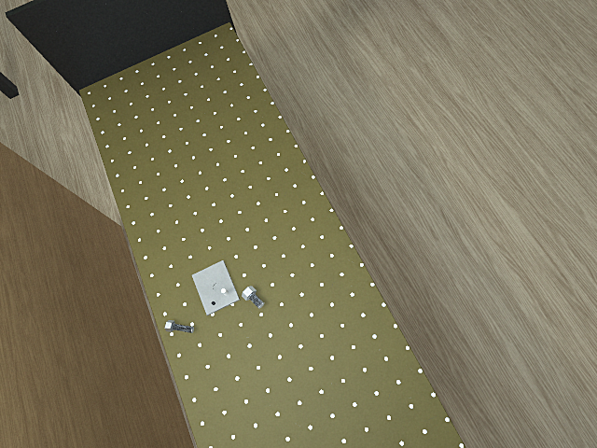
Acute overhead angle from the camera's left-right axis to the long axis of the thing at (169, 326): 10 degrees
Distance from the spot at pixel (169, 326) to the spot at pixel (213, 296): 5 inches
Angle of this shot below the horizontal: 68 degrees
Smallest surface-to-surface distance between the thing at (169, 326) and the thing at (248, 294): 6 inches
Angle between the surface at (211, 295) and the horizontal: 1 degree
